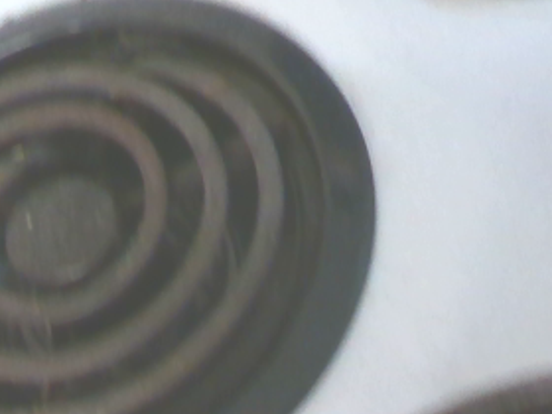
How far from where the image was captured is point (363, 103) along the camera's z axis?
1.232ft

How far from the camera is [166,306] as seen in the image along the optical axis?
342mm

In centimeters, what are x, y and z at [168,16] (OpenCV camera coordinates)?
(-3.6, -6.3, 40.3)

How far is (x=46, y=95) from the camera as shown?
397mm

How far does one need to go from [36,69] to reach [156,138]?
0.182 ft

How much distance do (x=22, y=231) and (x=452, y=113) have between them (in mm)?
137

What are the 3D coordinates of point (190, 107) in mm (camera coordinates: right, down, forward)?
(-27, -31, 380)

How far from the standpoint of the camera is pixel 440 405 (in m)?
0.322

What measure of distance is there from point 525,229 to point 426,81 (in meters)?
0.061

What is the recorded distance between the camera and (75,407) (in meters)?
0.334

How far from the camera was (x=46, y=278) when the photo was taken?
1.188ft

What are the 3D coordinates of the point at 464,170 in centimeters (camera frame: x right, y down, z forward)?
(5.6, -1.1, 35.6)

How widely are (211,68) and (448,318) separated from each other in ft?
0.388

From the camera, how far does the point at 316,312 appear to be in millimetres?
340

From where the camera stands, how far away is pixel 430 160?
1.183 ft

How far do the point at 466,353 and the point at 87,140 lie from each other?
14.1cm

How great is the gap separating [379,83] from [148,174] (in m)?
0.078

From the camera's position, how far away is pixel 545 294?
332 mm
